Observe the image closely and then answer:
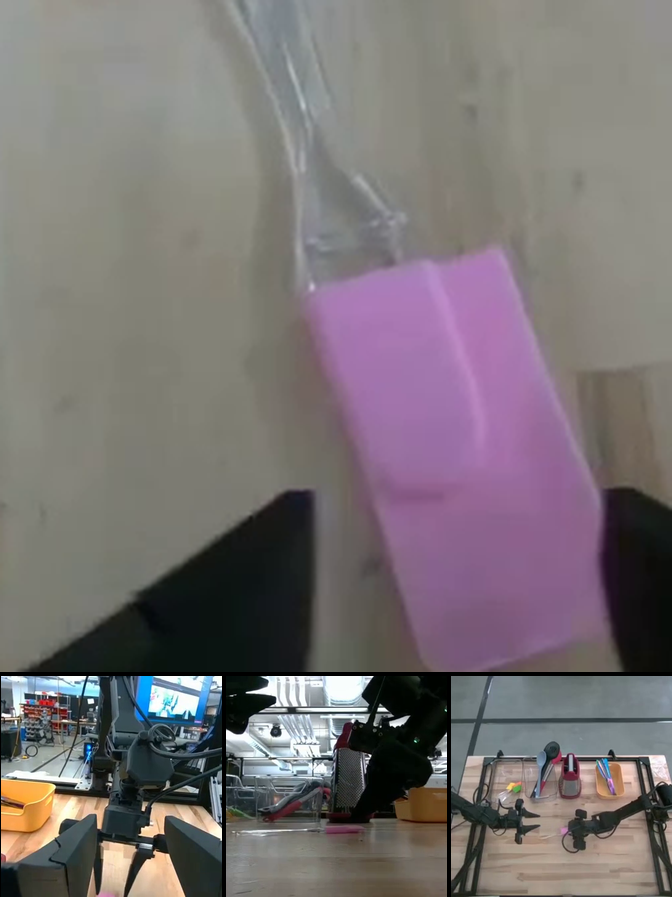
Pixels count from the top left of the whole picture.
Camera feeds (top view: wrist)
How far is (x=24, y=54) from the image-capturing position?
0.16 m

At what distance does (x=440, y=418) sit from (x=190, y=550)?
41 millimetres

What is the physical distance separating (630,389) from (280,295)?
0.188ft

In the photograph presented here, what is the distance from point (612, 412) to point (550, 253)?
0.03m

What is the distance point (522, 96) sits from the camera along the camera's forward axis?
0.503ft

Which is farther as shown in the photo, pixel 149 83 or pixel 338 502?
pixel 149 83

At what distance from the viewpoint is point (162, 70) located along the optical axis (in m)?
0.16

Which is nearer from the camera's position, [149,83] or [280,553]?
[280,553]

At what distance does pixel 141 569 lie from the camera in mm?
125

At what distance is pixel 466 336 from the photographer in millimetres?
133

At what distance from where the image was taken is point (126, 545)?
0.13 metres

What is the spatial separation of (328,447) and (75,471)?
0.04m

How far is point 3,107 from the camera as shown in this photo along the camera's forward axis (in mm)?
155

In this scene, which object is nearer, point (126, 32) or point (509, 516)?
point (509, 516)

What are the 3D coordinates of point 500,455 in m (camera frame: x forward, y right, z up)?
(0.127, 0.025, -0.018)

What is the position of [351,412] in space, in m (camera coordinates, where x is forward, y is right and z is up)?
(0.130, 0.003, -0.012)

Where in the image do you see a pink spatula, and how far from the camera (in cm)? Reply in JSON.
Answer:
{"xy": [453, 458], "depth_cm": 12.7}

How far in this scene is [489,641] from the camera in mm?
118
